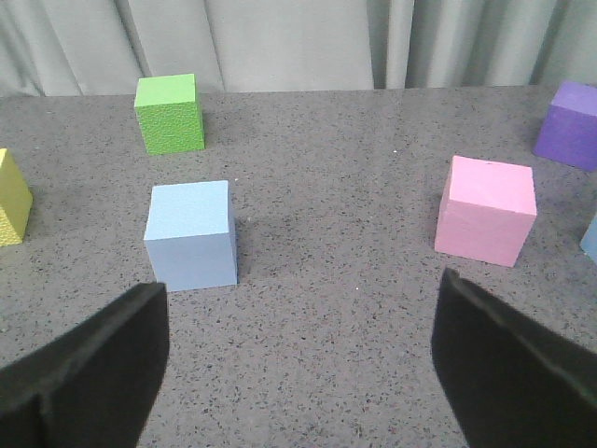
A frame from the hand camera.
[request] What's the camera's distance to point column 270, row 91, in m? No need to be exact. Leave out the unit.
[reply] 0.61
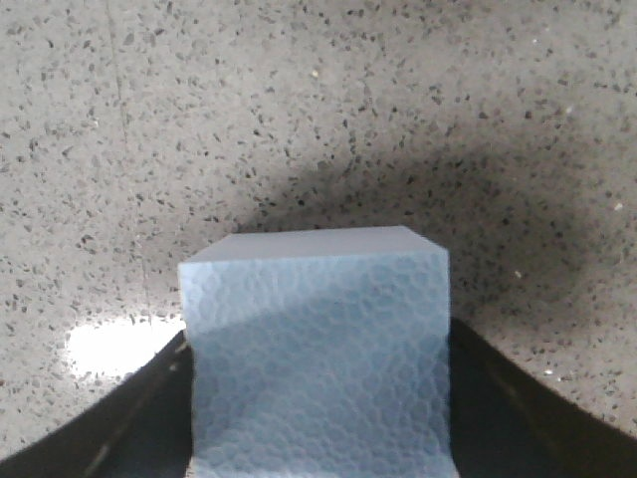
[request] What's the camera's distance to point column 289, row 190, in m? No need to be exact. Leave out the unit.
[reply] 0.17
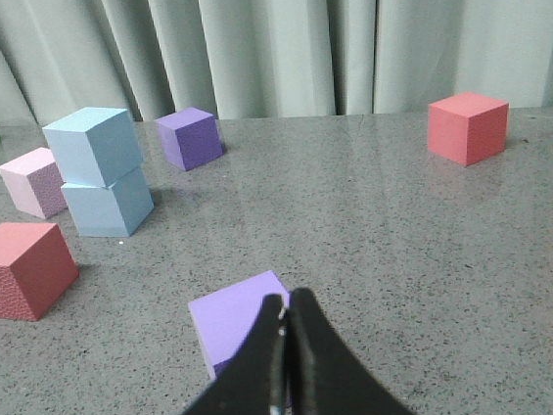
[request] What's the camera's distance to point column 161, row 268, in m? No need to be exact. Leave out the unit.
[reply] 0.46
